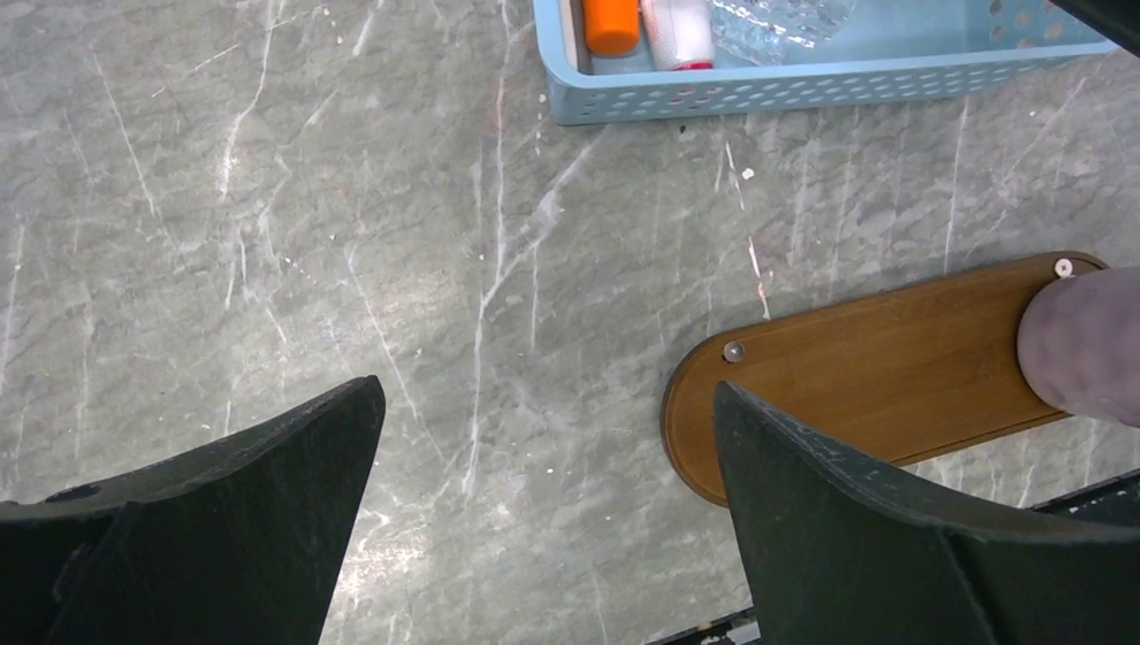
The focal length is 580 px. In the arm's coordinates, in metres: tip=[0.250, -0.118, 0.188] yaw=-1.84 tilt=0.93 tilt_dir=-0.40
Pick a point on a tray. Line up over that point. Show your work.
Tray: at (873, 378)
Spot straight below the gripper: (502, 367)
Error right in the image ≈ 0.210 m
Error up in the image ≈ -0.003 m
Image right, in the arm's axes = (cos(yaw), sin(yaw)) = (cos(-1.84), sin(-1.84)) = (-0.266, -0.964)
Image up, in the arm's axes = (-sin(yaw), cos(yaw)) = (0.964, -0.266)
Move = error right × image right + error up × image up = 0.210 × (-0.266, -0.964) + (-0.003) × (0.964, -0.266) = (-0.059, -0.202) m
Target = tip + move = (0.250, -0.118) + (-0.059, -0.202) = (0.191, -0.320) m
Length of the move = √((-0.059)² + (-0.202)²) = 0.210 m
Already lined up (within 0.02 m)? 0.210 ≥ 0.02, so no
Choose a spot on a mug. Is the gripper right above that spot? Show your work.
Mug: at (1082, 343)
Spot straight below the gripper: (502, 367)
Error right in the image ≈ 0.298 m
Error up in the image ≈ 0.017 m
Image right, in the arm's axes = (cos(yaw), sin(yaw)) = (cos(-1.84), sin(-1.84)) = (-0.266, -0.964)
Image up, in the arm's axes = (-sin(yaw), cos(yaw)) = (0.964, -0.266)
Move = error right × image right + error up × image up = 0.298 × (-0.266, -0.964) + 0.017 × (0.964, -0.266) = (-0.063, -0.292) m
Target = tip + move = (0.250, -0.118) + (-0.063, -0.292) = (0.187, -0.410) m
Length of the move = √((-0.063)² + (-0.292)²) = 0.299 m
Lined up (within 0.02 m)? 0.299 ≥ 0.02, so no
